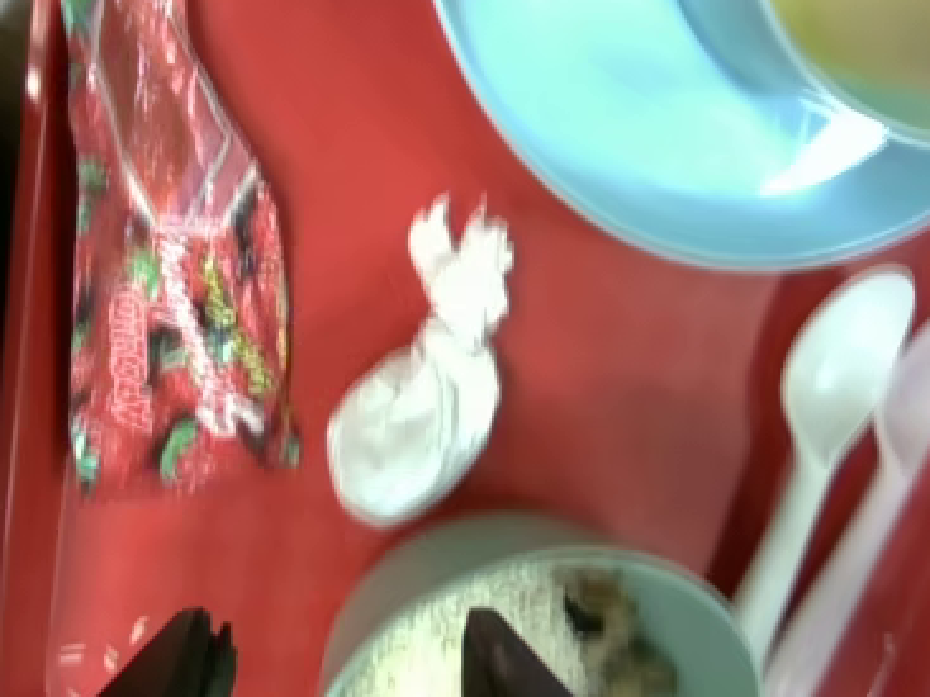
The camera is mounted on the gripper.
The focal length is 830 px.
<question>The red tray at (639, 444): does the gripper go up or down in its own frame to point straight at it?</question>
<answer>down</answer>
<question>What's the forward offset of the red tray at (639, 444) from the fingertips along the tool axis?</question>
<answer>12.8 cm</answer>
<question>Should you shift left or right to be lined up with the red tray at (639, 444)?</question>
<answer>right</answer>
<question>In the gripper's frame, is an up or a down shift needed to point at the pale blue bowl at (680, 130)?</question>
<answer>up</answer>
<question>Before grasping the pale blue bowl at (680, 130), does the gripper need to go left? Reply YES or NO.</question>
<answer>NO</answer>
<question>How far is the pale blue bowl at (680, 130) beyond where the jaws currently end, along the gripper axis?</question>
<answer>13.7 cm</answer>
